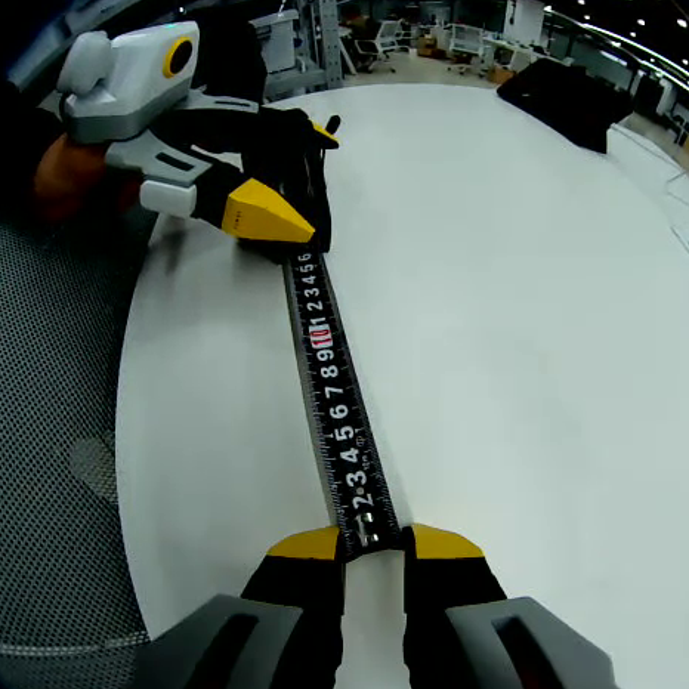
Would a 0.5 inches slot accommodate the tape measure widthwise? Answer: No
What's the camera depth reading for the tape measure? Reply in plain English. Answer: I'd say 4.8 inches.
